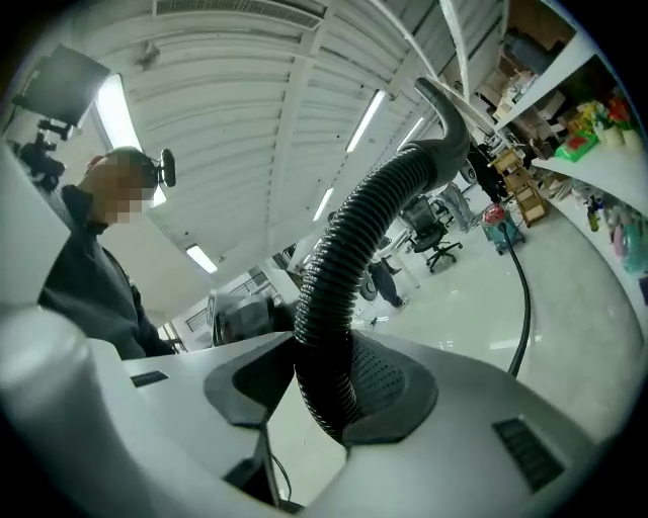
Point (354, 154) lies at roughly 344 cm from the camera.
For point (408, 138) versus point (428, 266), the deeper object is point (408, 138).
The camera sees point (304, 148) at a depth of 231 cm.
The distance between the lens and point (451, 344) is 87 cm.
